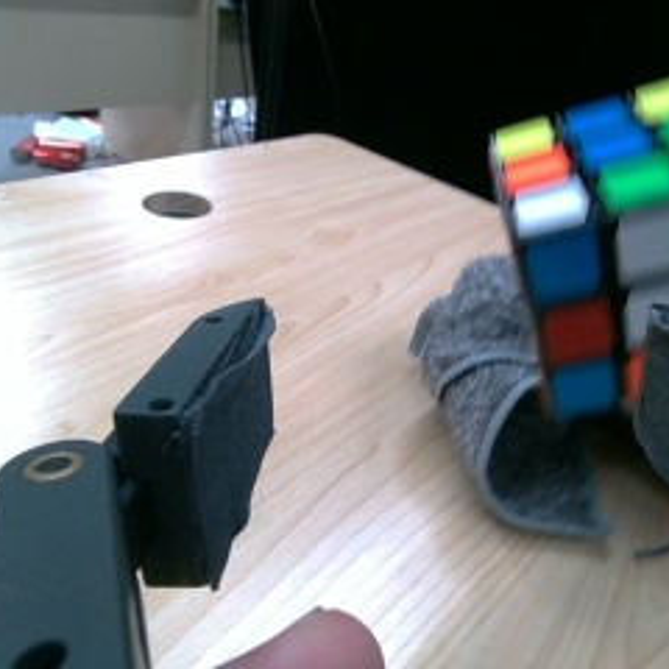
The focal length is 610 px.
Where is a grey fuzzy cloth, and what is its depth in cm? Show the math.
Pixel: (528, 464)
Edges: (455, 289), (550, 530)
Size in pixels = √((550 - 455)² + (530 - 289)²) = 259 px
True size ≈ 11.4 cm
Depth = focal length · true size / size in pixels = 610 · 11.4 / 259 = 26.8 cm
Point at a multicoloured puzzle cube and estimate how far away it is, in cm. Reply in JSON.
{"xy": [645, 179], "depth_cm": 13.4}
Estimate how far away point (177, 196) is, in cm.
45.4
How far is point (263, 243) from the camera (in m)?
0.41
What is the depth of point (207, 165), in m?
0.52
